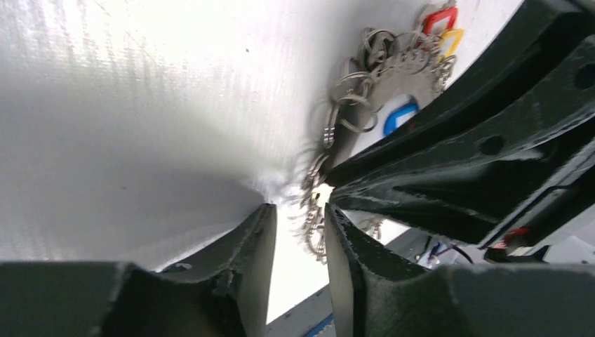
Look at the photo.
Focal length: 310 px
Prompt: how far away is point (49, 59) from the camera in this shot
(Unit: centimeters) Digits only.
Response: 7.8

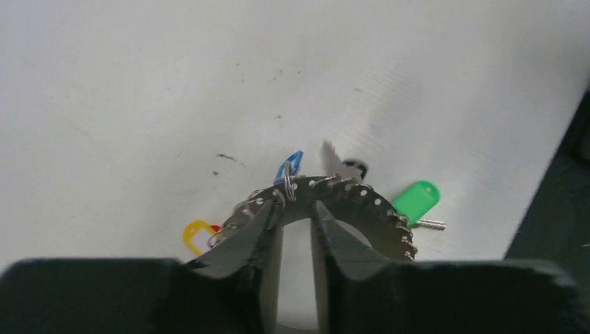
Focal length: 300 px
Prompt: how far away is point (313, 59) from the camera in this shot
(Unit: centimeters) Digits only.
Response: 27.2

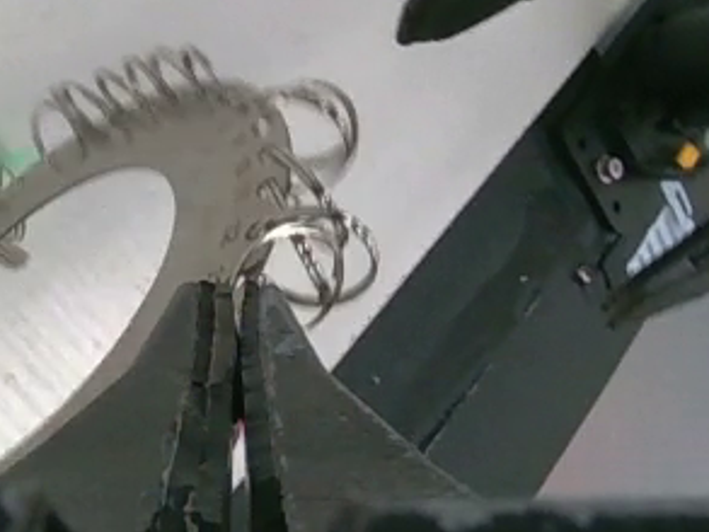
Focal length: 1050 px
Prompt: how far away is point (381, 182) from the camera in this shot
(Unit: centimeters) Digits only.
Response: 44.9

